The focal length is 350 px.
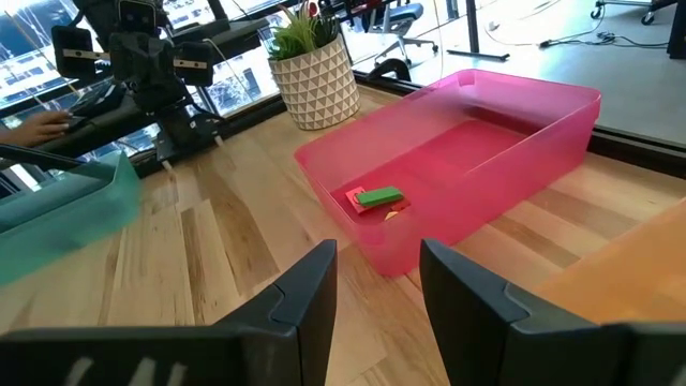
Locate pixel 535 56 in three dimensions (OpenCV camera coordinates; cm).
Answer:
(151.8, -112.9, 282.7)

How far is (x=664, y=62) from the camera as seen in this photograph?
2160 mm

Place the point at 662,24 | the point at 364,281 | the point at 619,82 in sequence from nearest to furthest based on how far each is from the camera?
the point at 364,281 → the point at 619,82 → the point at 662,24

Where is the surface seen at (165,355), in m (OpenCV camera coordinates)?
(-0.019, 0.016, 0.035)

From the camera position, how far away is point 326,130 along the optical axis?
608mm

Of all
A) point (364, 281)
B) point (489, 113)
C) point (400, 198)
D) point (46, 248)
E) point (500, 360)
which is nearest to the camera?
point (500, 360)

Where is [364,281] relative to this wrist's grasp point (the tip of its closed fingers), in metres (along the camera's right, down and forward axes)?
(0.003, 0.056, 0.191)

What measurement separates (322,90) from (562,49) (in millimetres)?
2964

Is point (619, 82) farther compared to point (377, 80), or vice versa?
point (619, 82)

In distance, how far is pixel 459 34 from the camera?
3.600 metres

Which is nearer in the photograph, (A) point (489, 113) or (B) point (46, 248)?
(A) point (489, 113)

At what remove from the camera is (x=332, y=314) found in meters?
0.092

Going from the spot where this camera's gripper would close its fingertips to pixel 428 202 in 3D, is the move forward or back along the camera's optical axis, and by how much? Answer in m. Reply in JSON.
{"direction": "forward", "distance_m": 0.153}

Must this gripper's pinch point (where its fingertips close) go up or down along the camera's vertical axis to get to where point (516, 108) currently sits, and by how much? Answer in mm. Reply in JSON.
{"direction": "up", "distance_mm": 119}

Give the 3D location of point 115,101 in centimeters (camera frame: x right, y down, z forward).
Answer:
(-74.9, -29.8, 110.5)

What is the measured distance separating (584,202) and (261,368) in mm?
337

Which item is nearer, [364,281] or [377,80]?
[364,281]

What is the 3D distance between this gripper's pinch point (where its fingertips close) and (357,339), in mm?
171

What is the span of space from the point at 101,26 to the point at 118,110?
68.5cm

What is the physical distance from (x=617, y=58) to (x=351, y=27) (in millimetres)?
2312

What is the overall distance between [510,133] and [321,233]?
25.6 centimetres

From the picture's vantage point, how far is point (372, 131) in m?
0.431

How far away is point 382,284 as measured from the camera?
0.291 meters

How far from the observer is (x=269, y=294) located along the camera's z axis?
0.069m

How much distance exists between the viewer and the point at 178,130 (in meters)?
0.658

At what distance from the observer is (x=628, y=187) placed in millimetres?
298

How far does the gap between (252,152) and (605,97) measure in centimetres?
226.7
